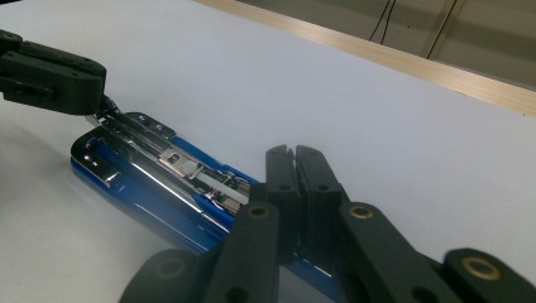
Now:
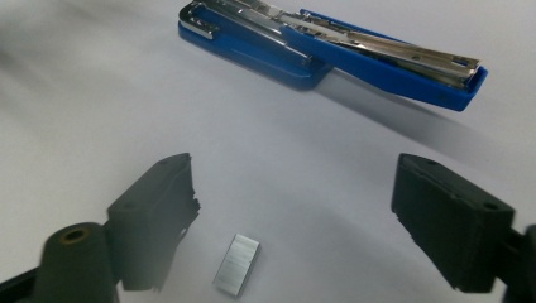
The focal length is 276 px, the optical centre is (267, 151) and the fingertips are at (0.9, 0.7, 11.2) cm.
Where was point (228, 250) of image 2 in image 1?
out of view
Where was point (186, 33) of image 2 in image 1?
[79, 171]
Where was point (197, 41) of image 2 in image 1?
[92, 183]
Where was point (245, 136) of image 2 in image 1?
out of view
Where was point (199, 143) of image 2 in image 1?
out of view
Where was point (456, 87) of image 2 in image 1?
out of view
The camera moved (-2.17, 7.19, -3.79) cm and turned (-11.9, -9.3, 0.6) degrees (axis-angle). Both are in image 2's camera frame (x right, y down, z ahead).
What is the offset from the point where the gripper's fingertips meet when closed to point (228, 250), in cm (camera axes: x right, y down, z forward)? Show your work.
Same point in image 1: out of view, so can't triangulate
Depth ≈ 13.0 cm
Right of the camera = (x - centre x) · depth / focal length = (228 - 267) · 13.0 / 276 = -1.8 cm
Down from the camera = (y - centre y) · depth / focal length = (250 - 151) · 13.0 / 276 = 4.7 cm
From the fingertips = (right, down, depth) - fingertips = (-1.8, 4.7, 13.0) - (0.9, 0.7, 11.2) = (-2.7, 4.0, 1.8) cm
Is that point where the fingertips would close? no
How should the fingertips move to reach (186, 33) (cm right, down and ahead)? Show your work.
Same point in image 1: (79, 171)
Lens distortion: small
Corrected for the turn = (79, 171) rotated by (11.9, 9.3, -0.6) degrees = (138, 116)
Disparity in y = 116 - 33 = 83 px
Pixels from centre = 116 - 151 = -35 px
Depth = (focal length · move down - pixels from centre · move ahead) / disparity = (276 · 7.19 - (-35) · (-3.79)) / 83 = (1984.44 - 132.65) / 83 = 1851.79 / 83 = 22.3 cm
Right of the camera = (x - centre x) · depth / focal length = (186 - 267) · 22.3 / 276 = -6.5 cm
Down from the camera = (y - centre y) · depth / focal length = (33 - 151) · 22.3 / 276 = -9.5 cm
From the fingertips = (right, down, depth) - fingertips = (-6.5, -9.5, 22.3) - (0.9, 0.7, 11.2) = (-7.4, -10.2, 11.1) cm
Is that point where the fingertips would close? no
